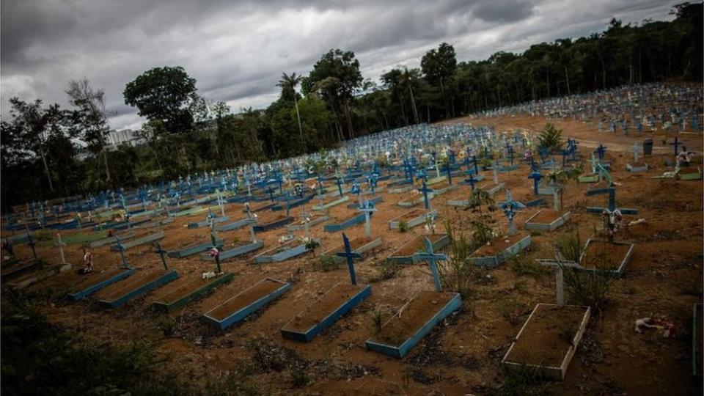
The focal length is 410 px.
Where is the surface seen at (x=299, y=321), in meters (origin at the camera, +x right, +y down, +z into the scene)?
(-0.83, 1.97, 6.51)

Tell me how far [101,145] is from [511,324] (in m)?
38.3

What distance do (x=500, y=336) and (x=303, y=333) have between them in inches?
109

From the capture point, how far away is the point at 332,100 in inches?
2360

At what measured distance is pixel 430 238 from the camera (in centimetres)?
943

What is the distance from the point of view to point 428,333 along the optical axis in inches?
229

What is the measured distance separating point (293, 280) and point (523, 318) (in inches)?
186

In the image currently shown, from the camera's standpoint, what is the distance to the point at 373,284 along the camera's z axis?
7.96 metres

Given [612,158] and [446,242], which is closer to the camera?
[446,242]

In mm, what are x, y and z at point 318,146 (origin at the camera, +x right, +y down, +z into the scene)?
(-3751, -5811, 46000)

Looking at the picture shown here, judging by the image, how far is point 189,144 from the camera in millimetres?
41844

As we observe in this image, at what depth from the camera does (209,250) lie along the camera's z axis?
12.2m

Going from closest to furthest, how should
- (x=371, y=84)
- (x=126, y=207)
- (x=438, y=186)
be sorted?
1. (x=438, y=186)
2. (x=126, y=207)
3. (x=371, y=84)

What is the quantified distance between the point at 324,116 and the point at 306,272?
4282 cm

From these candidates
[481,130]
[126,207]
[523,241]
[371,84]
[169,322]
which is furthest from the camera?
[371,84]

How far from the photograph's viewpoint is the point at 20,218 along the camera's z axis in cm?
2523

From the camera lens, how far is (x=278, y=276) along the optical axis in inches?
359

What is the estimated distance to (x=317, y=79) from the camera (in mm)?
61250

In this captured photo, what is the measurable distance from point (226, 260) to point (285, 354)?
5759 mm

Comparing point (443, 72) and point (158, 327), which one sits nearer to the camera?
point (158, 327)

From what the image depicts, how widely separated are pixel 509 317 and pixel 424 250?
323 centimetres

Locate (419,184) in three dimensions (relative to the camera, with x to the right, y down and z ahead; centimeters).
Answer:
(298, -60, 1817)

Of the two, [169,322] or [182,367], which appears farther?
[169,322]
